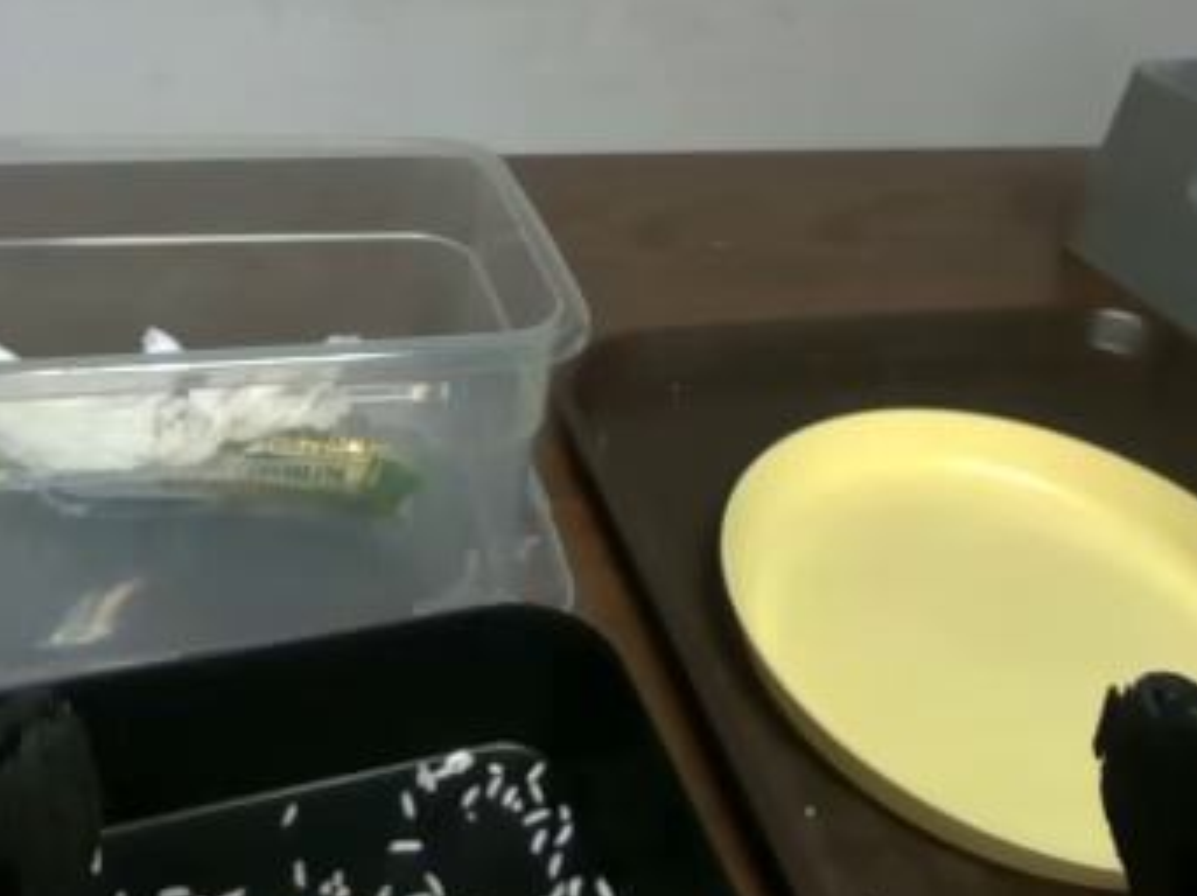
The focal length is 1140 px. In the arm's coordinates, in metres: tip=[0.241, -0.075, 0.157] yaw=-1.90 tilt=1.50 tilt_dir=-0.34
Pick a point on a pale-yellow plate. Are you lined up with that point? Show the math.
Pale-yellow plate: pixel (974, 568)
Spot straight below the gripper: below the picture
Offset right in the picture ~ 0.148 m
Offset up in the picture ~ 0.216 m
Picture right, in the arm's axes = (cos(yaw), sin(yaw)) = (cos(-1.90), sin(-1.90)) = (-0.323, -0.946)
Picture up, in the arm's axes = (-sin(yaw), cos(yaw)) = (0.946, -0.323)
Move = offset right * picture right + offset up * picture up = 0.148 * (-0.323, -0.946) + 0.216 * (0.946, -0.323) = (0.157, -0.210) m
New position = tip + move = (0.241, -0.075) + (0.157, -0.210) = (0.398, -0.285) m
Distance to move = sqrt(0.157**2 + (-0.210)**2) = 0.262 m
Lined up (within 0.02 m)? 0.262 >= 0.02, so no
